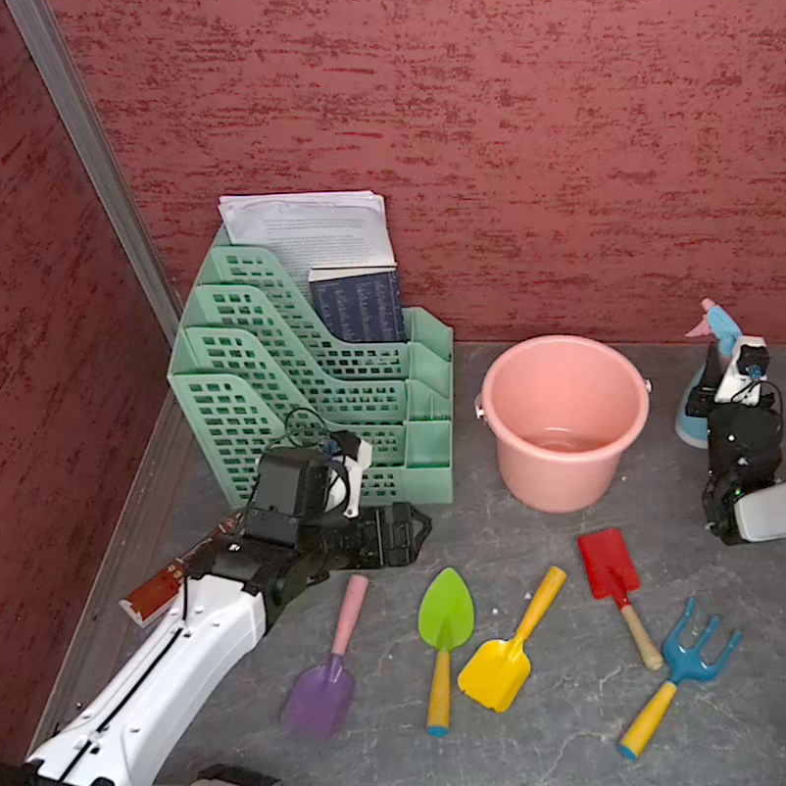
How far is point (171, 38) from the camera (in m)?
0.867
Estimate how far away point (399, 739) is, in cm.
83.0
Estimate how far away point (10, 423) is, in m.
0.815
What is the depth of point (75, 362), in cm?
95.2
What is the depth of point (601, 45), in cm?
86.7
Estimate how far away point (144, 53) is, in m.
0.882
